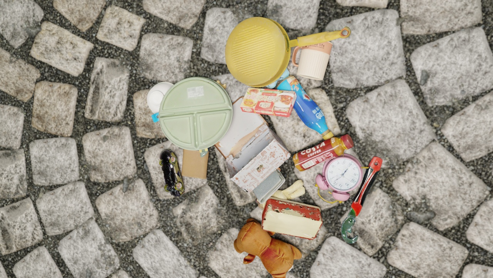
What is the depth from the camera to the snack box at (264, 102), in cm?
102.4
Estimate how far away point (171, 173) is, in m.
1.122
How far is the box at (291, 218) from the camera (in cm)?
103.6
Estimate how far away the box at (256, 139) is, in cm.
107.4
